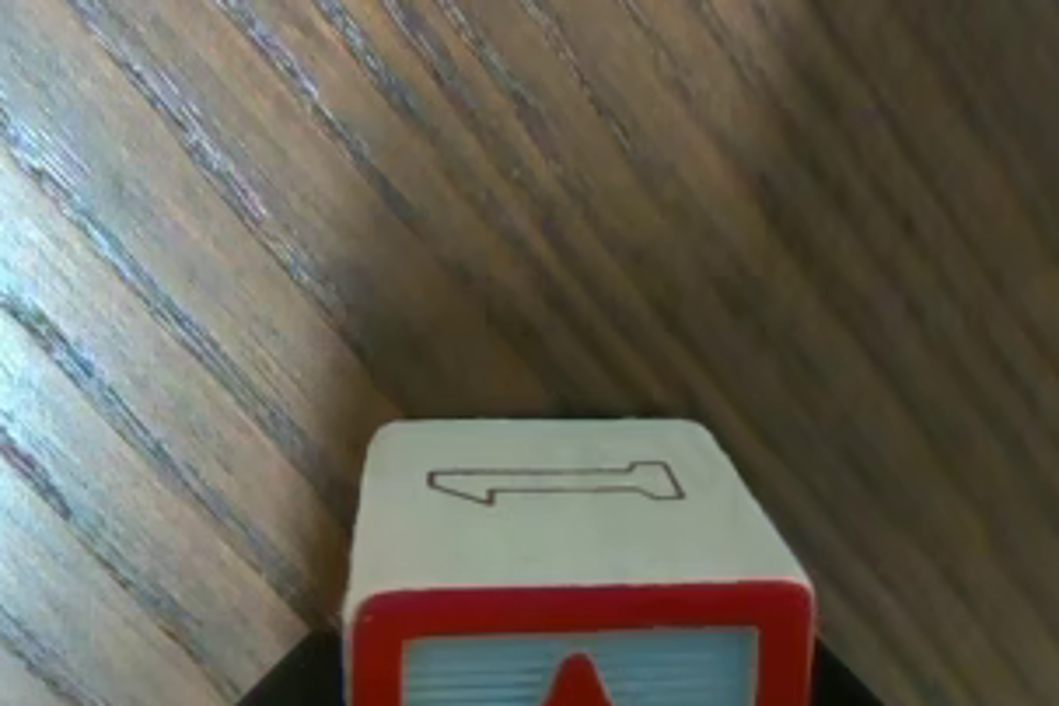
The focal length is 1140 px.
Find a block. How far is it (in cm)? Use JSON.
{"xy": [578, 620], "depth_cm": 7.2}
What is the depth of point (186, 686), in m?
0.101
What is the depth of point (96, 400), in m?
0.093
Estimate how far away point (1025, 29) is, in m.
0.101
